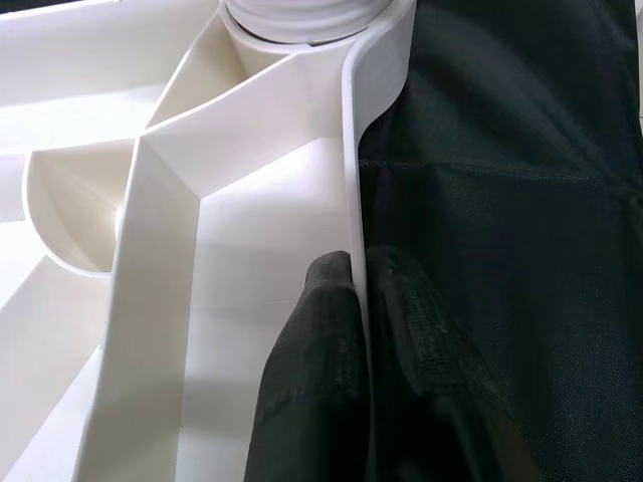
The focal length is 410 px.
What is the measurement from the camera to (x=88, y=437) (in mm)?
81

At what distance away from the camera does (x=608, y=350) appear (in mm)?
100

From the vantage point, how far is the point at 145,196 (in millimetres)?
119

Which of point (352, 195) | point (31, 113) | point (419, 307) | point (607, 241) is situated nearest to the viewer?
point (419, 307)

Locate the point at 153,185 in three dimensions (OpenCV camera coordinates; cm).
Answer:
(-5.3, -1.7, 12.4)

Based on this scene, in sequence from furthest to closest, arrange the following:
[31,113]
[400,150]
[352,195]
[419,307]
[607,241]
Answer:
1. [31,113]
2. [400,150]
3. [607,241]
4. [352,195]
5. [419,307]

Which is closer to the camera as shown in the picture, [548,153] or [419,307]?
[419,307]

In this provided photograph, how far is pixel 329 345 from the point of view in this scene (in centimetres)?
6.0

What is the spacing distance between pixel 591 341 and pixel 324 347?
80 mm

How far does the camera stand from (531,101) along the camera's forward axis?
0.135m

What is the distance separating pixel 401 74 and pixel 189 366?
0.363 ft

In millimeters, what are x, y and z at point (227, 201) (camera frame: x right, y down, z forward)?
(-35, -14, 147)

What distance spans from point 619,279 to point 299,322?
0.090 meters

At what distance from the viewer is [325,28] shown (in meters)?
0.106

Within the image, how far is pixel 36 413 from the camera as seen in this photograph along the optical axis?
0.123m

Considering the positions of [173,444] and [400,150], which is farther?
[400,150]

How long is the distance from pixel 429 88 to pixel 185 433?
0.441ft

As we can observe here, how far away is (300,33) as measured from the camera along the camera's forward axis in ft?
0.356

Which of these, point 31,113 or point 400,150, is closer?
point 400,150

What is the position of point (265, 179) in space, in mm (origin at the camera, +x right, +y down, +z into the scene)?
(-21, -22, 145)

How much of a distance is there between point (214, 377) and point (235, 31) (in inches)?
4.03

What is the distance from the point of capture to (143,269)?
0.112m

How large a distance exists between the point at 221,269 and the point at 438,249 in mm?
70
